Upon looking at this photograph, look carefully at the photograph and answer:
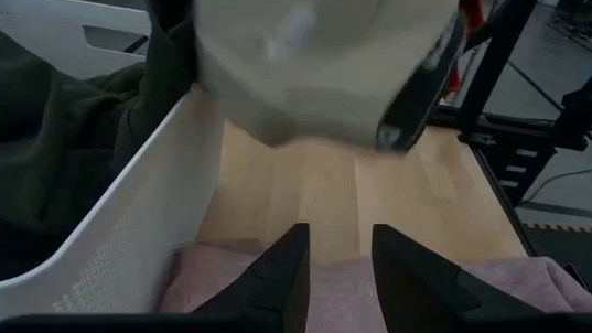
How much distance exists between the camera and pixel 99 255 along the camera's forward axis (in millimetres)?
187

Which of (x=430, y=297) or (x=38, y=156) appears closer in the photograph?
(x=430, y=297)

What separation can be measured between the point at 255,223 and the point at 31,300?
0.335 m

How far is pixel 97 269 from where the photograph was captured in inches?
7.37

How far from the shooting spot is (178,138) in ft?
0.915

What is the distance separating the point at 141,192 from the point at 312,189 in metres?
0.348

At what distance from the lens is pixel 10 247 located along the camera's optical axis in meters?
0.276

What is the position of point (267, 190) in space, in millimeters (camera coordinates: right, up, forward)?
(-42, -36, 535)

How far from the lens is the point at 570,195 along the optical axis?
2.204 metres

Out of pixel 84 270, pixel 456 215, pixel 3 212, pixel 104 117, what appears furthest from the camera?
pixel 456 215

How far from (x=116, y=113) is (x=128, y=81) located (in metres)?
0.065

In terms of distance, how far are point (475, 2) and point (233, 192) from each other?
2045 millimetres

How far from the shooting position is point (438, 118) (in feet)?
2.583

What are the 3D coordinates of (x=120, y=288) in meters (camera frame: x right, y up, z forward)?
(-0.109, -0.076, 0.223)

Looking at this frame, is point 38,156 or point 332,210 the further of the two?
point 332,210

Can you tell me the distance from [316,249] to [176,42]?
0.995ft

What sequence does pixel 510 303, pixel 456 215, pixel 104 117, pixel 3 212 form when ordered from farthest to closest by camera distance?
pixel 456 215
pixel 104 117
pixel 3 212
pixel 510 303

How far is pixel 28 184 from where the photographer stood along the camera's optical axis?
25.7 cm

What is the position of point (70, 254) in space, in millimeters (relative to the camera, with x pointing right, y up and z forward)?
(-99, -38, 157)

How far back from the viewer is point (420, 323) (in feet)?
0.228

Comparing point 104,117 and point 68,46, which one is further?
point 68,46

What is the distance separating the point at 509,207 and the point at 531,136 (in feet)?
0.976

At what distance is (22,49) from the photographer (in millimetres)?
325
